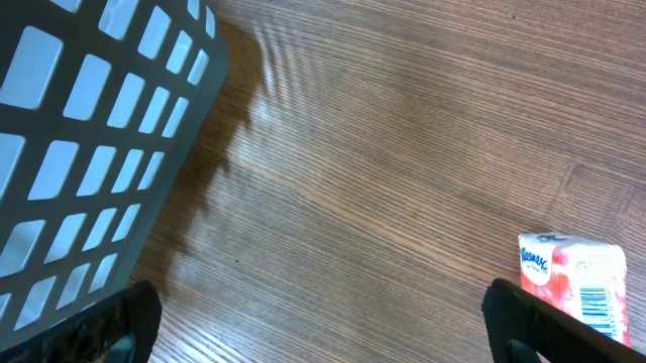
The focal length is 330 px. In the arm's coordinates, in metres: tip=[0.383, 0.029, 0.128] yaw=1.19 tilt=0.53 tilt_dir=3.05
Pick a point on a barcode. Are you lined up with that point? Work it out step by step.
Barcode: at (598, 314)
Spot straight below the gripper: (355, 240)
Error right in the picture: about 0.123 m
Error up in the picture: about -0.026 m
Picture right, in the arm's axes = (cos(yaw), sin(yaw)) = (cos(1.19), sin(1.19)) = (0.372, 0.928)
Picture up, in the arm's axes = (-sin(yaw), cos(yaw)) = (-0.928, 0.372)
Move = error right * picture right + error up * picture up = 0.123 * (0.372, 0.928) + (-0.026) * (-0.928, 0.372) = (0.070, 0.104) m
Target = tip + move = (0.383, 0.029) + (0.070, 0.104) = (0.453, 0.133) m
Length of the move = sqrt(0.070^2 + 0.104^2) = 0.125 m
Lined up (within 0.02 m)? 0.125 >= 0.02, so no
